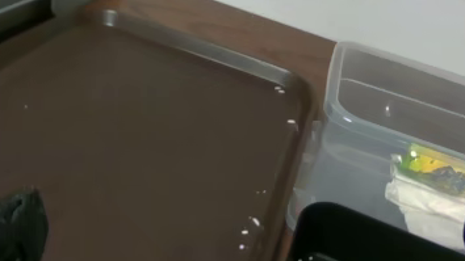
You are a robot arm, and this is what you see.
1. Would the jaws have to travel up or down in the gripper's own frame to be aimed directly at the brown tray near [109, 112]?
down
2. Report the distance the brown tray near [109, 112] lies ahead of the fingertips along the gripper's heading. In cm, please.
25.4 cm
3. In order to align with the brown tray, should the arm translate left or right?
left
